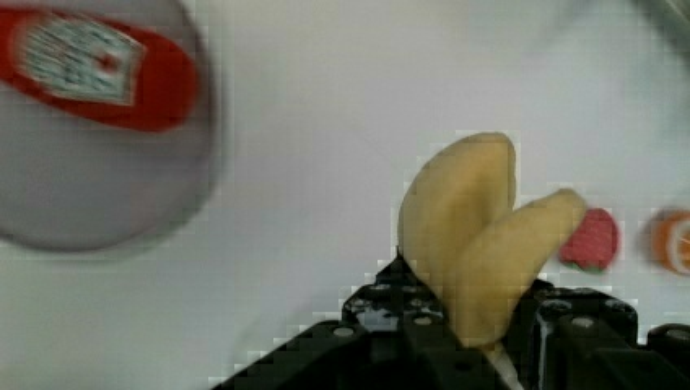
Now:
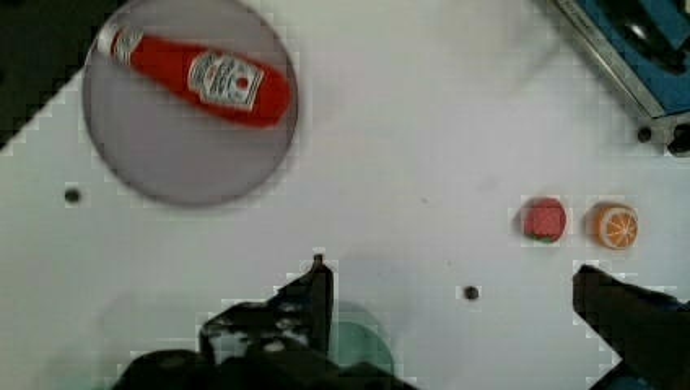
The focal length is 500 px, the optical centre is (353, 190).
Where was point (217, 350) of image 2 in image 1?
on the gripper
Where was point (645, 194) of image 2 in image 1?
out of view
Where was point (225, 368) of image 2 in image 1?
on the gripper
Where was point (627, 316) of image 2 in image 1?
on the gripper
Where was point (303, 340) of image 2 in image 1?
on the gripper
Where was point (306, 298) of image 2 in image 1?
on the gripper
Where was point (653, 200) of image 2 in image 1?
out of view
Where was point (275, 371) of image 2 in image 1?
on the gripper
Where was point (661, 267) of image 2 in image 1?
out of view
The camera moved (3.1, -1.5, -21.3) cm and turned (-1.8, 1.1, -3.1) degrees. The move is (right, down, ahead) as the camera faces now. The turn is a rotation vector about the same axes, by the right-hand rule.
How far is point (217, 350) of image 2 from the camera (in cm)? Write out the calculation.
In image 1: it moves with the camera, so can't triangulate
Depth ≈ 10.2 cm
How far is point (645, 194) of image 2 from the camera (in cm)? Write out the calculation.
In image 1: out of view, so can't triangulate
Depth ≈ 55.1 cm
